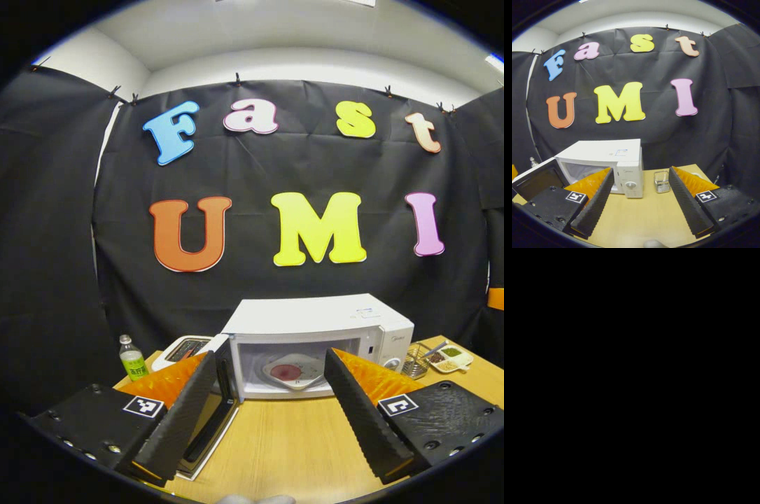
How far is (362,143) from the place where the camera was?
72.9 cm

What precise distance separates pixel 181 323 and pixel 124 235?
1.350ft

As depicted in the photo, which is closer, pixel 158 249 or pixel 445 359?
pixel 445 359

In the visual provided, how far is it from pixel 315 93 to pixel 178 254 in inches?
38.07

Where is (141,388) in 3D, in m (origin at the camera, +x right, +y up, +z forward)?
(-0.060, -0.079, 0.085)

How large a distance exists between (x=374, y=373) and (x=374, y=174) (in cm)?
87.2

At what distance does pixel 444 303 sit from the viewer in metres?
0.644

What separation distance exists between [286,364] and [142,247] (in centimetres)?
63.7

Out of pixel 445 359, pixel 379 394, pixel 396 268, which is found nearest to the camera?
pixel 379 394

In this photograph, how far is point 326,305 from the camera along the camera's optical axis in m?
0.515

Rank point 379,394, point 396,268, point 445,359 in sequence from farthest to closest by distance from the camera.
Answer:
1. point 396,268
2. point 445,359
3. point 379,394

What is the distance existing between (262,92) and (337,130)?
15.07 inches

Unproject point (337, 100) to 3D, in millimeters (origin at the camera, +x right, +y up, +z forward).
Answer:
(355, 772, 728)

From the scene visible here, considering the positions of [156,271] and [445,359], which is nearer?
[445,359]

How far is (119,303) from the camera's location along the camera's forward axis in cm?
73.1

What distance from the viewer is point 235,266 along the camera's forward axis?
0.751 m

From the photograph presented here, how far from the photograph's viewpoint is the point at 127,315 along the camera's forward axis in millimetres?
740

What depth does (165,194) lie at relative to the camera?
0.754 metres

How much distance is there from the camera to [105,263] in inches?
28.10

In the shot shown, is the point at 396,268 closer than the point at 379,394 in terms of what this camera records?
No

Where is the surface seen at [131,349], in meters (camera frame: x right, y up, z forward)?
(-0.291, -0.258, 0.427)

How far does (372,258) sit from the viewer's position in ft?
2.356

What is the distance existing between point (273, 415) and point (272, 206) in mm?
705
